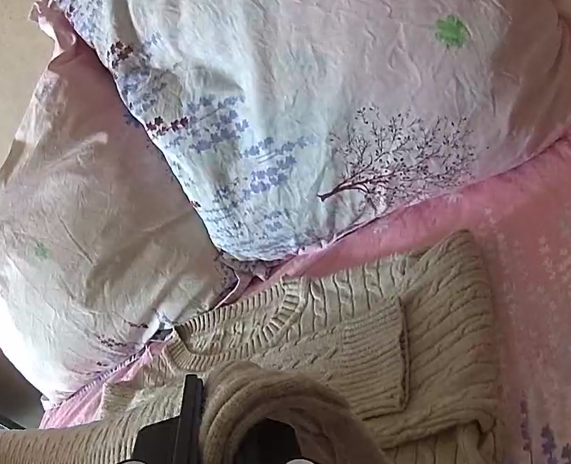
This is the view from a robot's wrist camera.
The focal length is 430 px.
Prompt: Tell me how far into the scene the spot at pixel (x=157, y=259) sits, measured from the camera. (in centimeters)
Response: about 46.6 centimeters

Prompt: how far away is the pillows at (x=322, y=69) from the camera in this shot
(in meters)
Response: about 0.307 meters

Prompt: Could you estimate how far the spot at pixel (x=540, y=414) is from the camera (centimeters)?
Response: about 19.5 centimeters

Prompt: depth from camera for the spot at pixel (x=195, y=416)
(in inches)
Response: about 3.7 inches

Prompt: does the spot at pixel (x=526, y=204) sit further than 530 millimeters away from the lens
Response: nope

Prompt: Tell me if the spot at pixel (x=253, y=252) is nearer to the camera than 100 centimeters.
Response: yep

